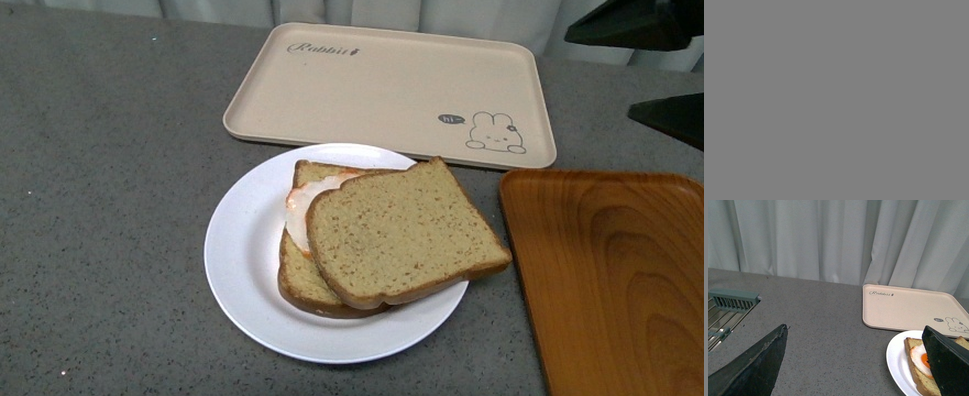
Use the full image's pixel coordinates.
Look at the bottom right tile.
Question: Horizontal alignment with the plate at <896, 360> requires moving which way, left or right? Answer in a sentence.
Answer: For the plate at <896, 360>, it's right.

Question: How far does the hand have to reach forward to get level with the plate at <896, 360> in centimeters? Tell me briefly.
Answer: Something like 18.1 centimetres.

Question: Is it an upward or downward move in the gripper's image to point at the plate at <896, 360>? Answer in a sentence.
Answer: I'd say down.

